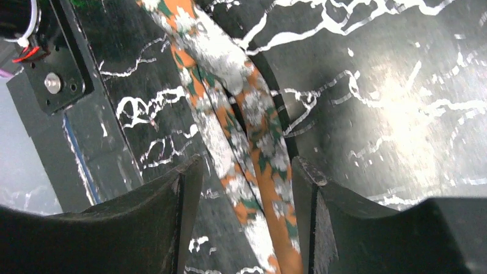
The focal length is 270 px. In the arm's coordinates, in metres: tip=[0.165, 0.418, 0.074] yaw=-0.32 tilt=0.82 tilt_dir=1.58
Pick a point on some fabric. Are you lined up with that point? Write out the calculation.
Fabric: at (216, 68)
Where the gripper would land if it went straight down: (269, 147)
Offset right in the picture ≈ -0.033 m
Offset up in the picture ≈ 0.056 m
Picture right, in the arm's axes = (cos(yaw), sin(yaw)) = (cos(-0.32), sin(-0.32)) = (0.949, -0.315)
Picture up, in the arm's axes = (-sin(yaw), cos(yaw)) = (0.315, 0.949)
Move = offset right × picture right + offset up × picture up = -0.033 × (0.949, -0.315) + 0.056 × (0.315, 0.949) = (-0.014, 0.064) m
Goal = tip + move = (0.165, 0.418) + (-0.014, 0.064) = (0.151, 0.482) m
Length of the move = √((-0.014)² + 0.064²) = 0.066 m
Lined up (within 0.02 m)? 0.066 ≥ 0.02, so no
